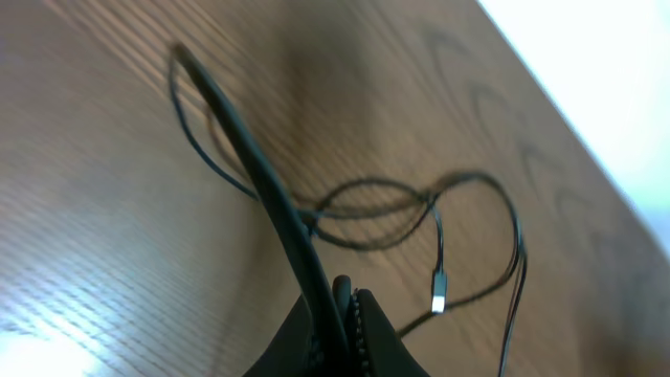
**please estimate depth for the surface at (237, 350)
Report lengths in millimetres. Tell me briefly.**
Looking through the camera, the surface at (237, 350) is about 285 mm away.

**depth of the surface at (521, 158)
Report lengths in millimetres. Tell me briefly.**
The camera is separated from the surface at (521, 158) by 448 mm.

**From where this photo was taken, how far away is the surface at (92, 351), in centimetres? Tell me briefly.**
The range from the camera to the surface at (92, 351) is 24 cm.

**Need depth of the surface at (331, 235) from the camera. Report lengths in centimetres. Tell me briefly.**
In this image, the depth of the surface at (331, 235) is roughly 33 cm.

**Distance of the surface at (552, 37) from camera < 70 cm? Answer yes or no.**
yes

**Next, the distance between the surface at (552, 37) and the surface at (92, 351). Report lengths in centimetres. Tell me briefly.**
The surface at (552, 37) and the surface at (92, 351) are 56 cm apart.

